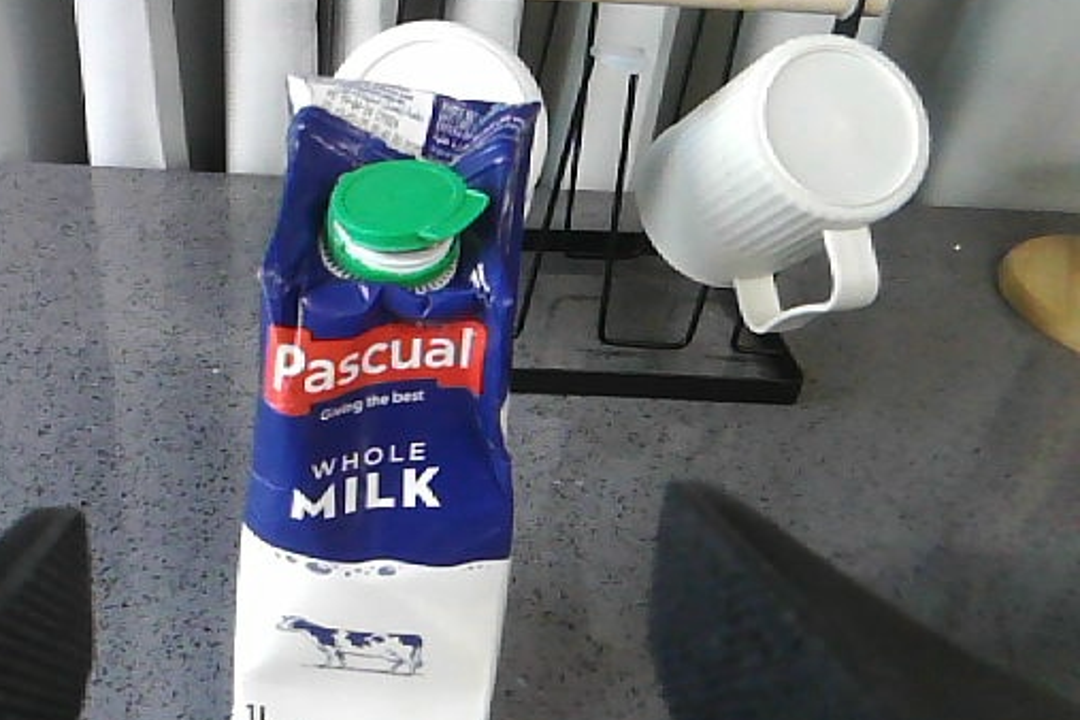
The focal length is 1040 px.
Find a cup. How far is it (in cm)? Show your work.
Pixel: (808, 150)
Edges: (691, 276), (919, 98)
Size in pixels = sqrt((919 - 691)^2 + (276 - 98)^2) = 289 px
Actual size ≈ 11.2 cm
Distance from the camera = focal length * actual size / size in pixels = 1040 * 11.2 / 289 = 40.3 cm
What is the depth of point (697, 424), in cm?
46.4
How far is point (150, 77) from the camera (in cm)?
59.0
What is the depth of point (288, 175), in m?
0.235
